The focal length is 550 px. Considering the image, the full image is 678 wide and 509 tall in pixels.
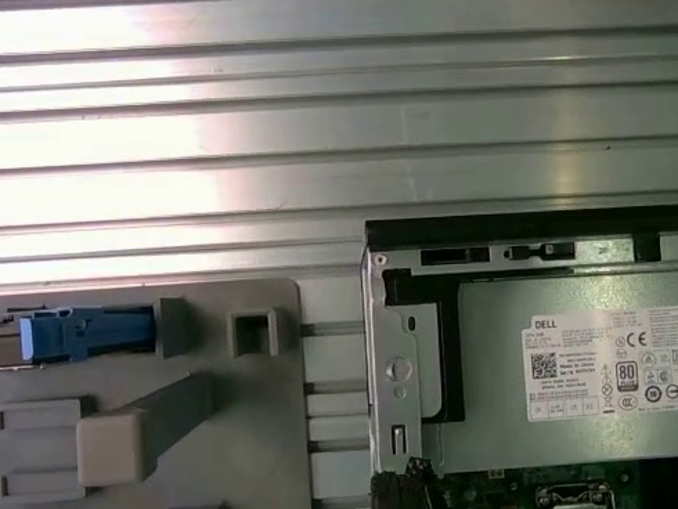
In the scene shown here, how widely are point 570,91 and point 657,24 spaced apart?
0.08 meters

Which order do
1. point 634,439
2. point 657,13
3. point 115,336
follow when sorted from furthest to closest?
point 657,13 → point 115,336 → point 634,439

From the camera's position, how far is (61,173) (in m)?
0.39

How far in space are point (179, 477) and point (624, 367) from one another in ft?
0.94

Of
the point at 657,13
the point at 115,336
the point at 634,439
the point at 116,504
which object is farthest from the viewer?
the point at 657,13

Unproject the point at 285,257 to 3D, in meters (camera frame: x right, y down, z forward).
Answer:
(-0.036, 0.003, 0.381)

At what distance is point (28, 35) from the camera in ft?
1.31

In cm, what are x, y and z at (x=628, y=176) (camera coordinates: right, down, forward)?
(20.5, -5.5, 37.9)

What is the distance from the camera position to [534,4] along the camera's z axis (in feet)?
1.28

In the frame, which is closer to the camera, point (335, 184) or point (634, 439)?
point (634, 439)

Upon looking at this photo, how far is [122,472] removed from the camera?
0.23 metres

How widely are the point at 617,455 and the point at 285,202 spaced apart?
25.6cm

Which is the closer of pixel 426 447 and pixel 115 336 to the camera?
pixel 426 447

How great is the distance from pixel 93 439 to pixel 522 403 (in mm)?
178

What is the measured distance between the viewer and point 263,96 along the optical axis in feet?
1.28

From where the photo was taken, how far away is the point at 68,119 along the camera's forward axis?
393mm

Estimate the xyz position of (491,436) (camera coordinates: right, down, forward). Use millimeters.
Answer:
(61, 73, 213)

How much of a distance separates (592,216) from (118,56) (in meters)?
0.34

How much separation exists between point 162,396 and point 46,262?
0.536ft

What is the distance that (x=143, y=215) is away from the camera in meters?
0.39

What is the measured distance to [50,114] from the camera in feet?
1.29

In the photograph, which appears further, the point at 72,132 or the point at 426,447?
the point at 72,132

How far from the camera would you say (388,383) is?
0.667ft
